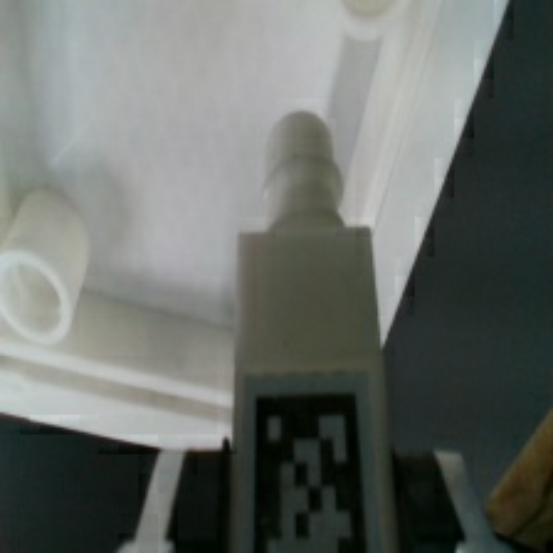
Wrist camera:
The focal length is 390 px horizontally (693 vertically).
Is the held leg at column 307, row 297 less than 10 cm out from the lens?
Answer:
yes
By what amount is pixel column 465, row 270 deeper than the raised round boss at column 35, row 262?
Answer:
4 cm
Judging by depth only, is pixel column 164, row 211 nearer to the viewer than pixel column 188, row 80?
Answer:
no
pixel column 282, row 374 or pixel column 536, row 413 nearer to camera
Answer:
pixel column 282, row 374
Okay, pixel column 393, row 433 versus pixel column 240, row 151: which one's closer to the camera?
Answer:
pixel column 240, row 151
